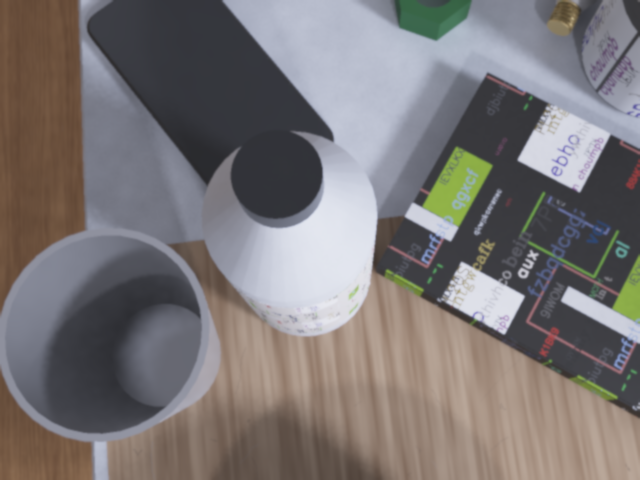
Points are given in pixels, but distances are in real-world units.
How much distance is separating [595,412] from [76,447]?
1.03 m

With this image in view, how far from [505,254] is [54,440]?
3.416ft

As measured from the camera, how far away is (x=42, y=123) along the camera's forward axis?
1390 mm

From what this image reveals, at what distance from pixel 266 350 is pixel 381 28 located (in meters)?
0.19

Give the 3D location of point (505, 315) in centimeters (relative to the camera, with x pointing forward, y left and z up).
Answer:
(40.6, -9.1, -3.7)

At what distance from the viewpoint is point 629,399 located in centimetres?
39.5

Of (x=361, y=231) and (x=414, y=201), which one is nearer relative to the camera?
(x=361, y=231)

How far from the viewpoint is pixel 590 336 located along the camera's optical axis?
1.320ft

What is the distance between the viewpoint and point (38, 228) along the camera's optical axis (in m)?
1.35

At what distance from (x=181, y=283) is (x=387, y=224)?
124mm

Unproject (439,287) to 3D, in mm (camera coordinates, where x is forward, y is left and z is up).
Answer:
(410, -60, -24)

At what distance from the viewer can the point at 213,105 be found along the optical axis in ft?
1.47

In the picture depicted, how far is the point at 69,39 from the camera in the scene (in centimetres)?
142.3

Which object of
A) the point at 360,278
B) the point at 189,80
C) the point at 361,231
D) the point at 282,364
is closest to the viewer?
the point at 361,231

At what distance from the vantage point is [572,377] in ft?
1.33

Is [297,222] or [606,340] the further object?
[606,340]

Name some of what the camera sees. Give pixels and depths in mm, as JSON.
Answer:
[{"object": "bottle", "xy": [293, 229], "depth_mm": 282}]

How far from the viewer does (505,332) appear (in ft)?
1.33
